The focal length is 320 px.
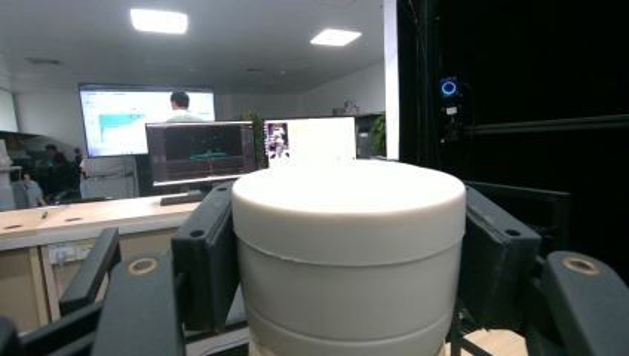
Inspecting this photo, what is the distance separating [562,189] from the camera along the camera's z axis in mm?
1063

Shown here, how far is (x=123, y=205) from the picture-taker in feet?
5.237

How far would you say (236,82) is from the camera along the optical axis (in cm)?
560.0

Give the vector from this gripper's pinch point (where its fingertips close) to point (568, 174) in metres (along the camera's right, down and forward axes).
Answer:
(0.830, -0.018, 0.930)

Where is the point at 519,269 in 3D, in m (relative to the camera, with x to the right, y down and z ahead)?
(0.046, 0.020, 0.071)

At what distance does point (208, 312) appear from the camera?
7.4 centimetres

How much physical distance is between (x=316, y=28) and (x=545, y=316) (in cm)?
432.8

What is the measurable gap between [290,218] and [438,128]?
4.688 ft

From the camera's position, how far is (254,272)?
0.073 m

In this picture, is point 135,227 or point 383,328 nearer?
point 383,328

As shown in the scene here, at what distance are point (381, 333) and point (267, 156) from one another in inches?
79.96

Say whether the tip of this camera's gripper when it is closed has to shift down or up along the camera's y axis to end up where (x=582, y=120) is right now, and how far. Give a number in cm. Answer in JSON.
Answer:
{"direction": "up", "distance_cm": 17.9}

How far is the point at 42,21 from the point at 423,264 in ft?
14.989

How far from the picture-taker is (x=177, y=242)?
0.236 ft

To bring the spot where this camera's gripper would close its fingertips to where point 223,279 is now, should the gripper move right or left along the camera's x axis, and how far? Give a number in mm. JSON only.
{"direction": "left", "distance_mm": 32}

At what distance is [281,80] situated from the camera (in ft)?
18.877

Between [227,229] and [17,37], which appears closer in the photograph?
[227,229]

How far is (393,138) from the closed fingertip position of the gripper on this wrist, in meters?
2.528

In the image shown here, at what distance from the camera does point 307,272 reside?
64 mm

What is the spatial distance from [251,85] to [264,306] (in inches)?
240.65

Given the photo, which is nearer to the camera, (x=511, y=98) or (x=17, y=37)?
(x=511, y=98)

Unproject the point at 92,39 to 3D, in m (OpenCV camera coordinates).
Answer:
(-2.554, -1.611, 3.705)

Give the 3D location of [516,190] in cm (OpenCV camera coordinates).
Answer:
(21.0, 1.3, 32.8)

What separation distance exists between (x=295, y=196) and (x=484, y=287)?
0.050 metres

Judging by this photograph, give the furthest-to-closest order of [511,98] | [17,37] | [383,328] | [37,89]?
1. [37,89]
2. [17,37]
3. [511,98]
4. [383,328]

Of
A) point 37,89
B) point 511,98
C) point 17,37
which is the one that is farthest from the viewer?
point 37,89

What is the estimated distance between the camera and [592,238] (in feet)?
3.316
